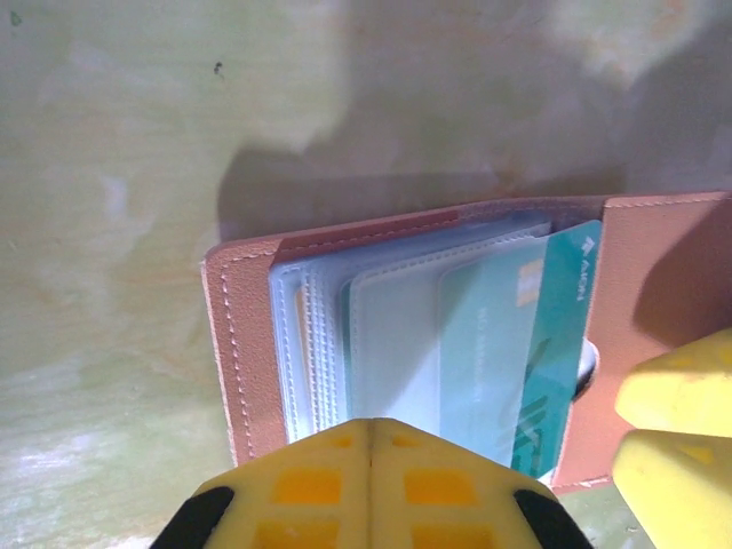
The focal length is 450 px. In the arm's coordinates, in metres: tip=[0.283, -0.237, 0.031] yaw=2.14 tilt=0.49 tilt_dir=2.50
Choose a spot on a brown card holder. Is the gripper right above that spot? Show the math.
Brown card holder: at (661, 296)
Where the gripper would land: (371, 414)
Offset right in the picture ≈ 0.093 m
Offset up in the picture ≈ 0.012 m
Picture right, in the arm's axes = (cos(yaw), sin(yaw)) = (cos(2.14), sin(2.14)) = (-0.539, 0.842)
Picture up, in the arm's axes = (-sin(yaw), cos(yaw)) = (-0.842, -0.539)
Move = offset right × picture right + offset up × picture up = 0.093 × (-0.539, 0.842) + 0.012 × (-0.842, -0.539) = (-0.060, 0.072) m
Goal = tip + move = (0.283, -0.237) + (-0.060, 0.072) = (0.223, -0.165) m
Length of the move = √((-0.060)² + 0.072²) = 0.094 m
Lined up (within 0.02 m)? 0.094 ≥ 0.02, so no
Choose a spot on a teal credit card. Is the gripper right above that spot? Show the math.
Teal credit card: at (515, 305)
Where the gripper would land: (371, 414)
Offset right in the picture ≈ 0.038 m
Offset up in the picture ≈ 0.018 m
Picture right, in the arm's axes = (cos(yaw), sin(yaw)) = (cos(2.14), sin(2.14)) = (-0.539, 0.842)
Picture up, in the arm's axes = (-sin(yaw), cos(yaw)) = (-0.842, -0.539)
Move = offset right × picture right + offset up × picture up = 0.038 × (-0.539, 0.842) + 0.018 × (-0.842, -0.539) = (-0.036, 0.022) m
Goal = tip + move = (0.283, -0.237) + (-0.036, 0.022) = (0.247, -0.215) m
Length of the move = √((-0.036)² + 0.022²) = 0.042 m
Lined up (within 0.02 m)? 0.042 ≥ 0.02, so no
